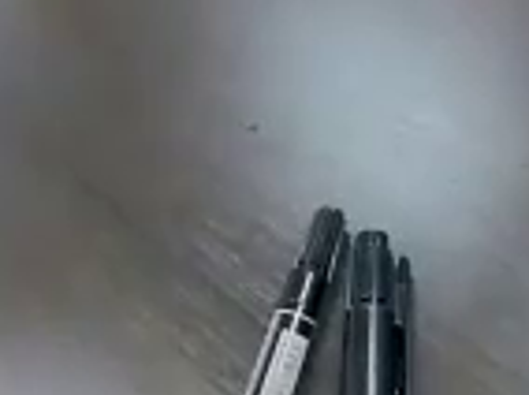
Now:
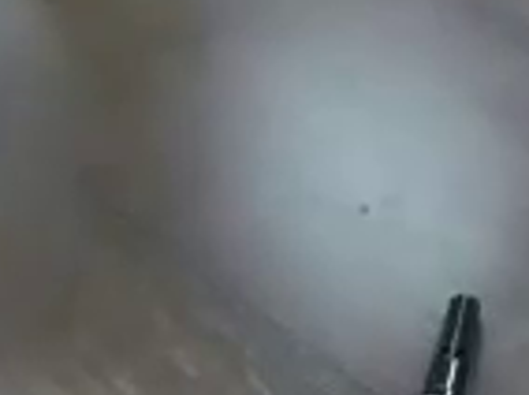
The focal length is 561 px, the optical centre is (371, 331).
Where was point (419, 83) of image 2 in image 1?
[380, 14]
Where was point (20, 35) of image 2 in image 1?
out of view
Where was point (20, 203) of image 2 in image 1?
out of view
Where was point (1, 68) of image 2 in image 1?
out of view
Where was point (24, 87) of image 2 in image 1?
out of view
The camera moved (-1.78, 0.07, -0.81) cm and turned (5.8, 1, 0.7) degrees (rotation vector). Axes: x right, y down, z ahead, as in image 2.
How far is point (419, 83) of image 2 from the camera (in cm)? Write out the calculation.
In image 1: (380, 14)
Lens distortion: too large to triangulate
Estimated depth ≈ 18.7 cm
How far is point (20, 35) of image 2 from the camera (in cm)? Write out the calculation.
In image 1: out of view, so can't triangulate
Estimated depth ≈ 26.4 cm
